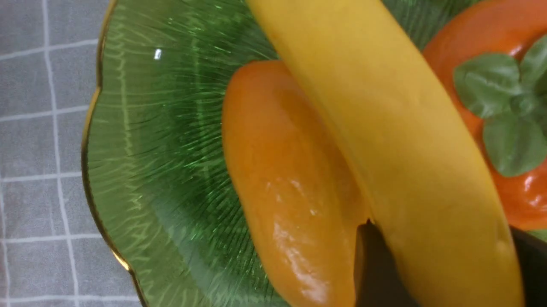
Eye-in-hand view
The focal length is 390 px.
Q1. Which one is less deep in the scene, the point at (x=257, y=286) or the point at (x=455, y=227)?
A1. The point at (x=455, y=227)

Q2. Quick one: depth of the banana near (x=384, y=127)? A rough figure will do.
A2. 3 inches

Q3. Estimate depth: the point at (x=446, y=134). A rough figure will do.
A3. 3 inches

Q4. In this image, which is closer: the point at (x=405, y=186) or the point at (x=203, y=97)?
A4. The point at (x=405, y=186)

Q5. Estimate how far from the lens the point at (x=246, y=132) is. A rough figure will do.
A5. 6 inches

